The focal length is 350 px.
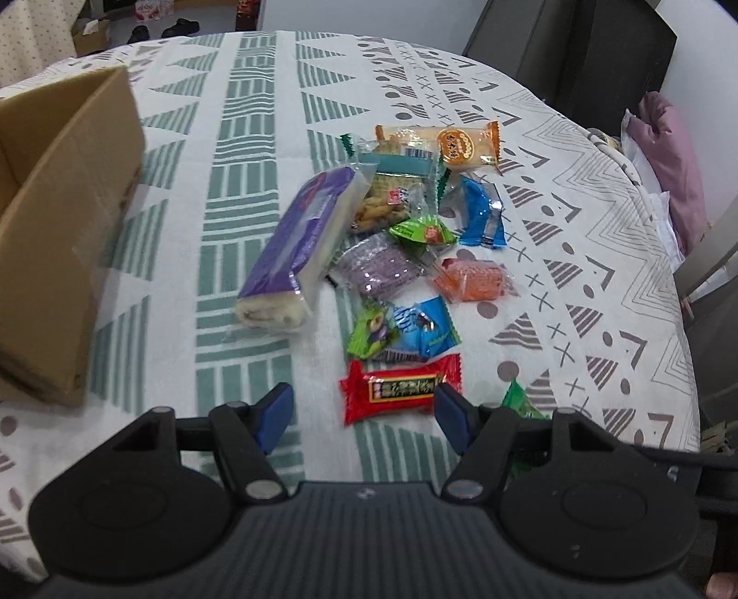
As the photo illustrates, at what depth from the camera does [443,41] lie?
119.4 cm

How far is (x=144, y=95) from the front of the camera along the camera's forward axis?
28.0 centimetres

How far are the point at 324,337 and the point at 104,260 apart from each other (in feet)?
0.48

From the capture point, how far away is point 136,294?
176mm

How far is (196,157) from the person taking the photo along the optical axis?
244 mm

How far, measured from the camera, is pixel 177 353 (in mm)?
168

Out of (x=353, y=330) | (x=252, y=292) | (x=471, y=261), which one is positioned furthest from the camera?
(x=471, y=261)

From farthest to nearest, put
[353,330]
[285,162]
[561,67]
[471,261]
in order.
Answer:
[561,67] > [285,162] > [471,261] > [353,330]

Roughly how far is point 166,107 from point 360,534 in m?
0.40

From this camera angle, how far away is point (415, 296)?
0.726 ft

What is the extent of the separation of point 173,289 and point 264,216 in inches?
3.20

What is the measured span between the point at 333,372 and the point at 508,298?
0.14 m

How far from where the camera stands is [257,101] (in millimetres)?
301

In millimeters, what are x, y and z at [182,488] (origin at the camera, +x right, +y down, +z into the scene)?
(-36, 36, 54)

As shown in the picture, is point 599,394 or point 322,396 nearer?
point 322,396

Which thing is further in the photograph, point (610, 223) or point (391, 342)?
point (610, 223)

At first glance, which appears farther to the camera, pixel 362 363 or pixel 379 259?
pixel 379 259

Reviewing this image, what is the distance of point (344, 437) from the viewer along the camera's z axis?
0.17m

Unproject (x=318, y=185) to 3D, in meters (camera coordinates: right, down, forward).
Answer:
(-0.029, -0.076, 0.205)

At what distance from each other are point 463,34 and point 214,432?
1751mm

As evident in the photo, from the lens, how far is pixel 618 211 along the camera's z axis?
1.059 ft

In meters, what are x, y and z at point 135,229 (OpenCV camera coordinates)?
(-0.160, -0.054, 0.197)

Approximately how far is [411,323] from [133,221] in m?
0.20
